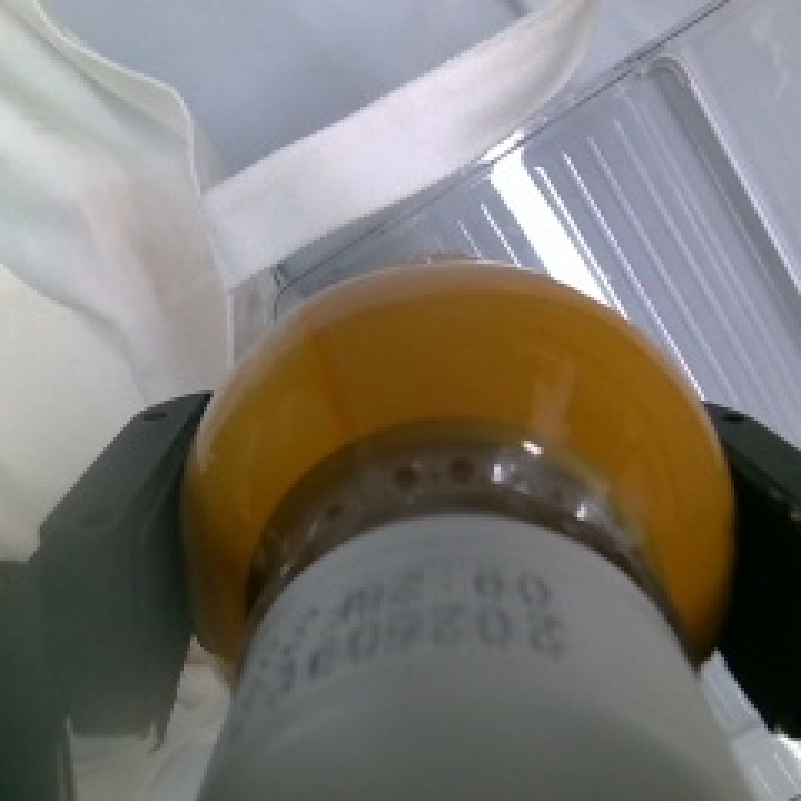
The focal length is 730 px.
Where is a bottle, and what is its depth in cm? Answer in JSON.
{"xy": [462, 512], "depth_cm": 6.7}
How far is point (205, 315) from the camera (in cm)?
21.2
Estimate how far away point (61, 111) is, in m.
0.213
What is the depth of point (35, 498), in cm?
29.0
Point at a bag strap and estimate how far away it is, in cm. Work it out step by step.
Location: (378, 158)
Edge pixels: (214, 244), (589, 40)
Size in pixels = √((589 - 214)² + (244 - 40)²) = 427 px
Physical size ≈ 10.9 cm
Depth = focal length × physical size / size in pixels = 730 × 10.9 / 427 = 18.6 cm
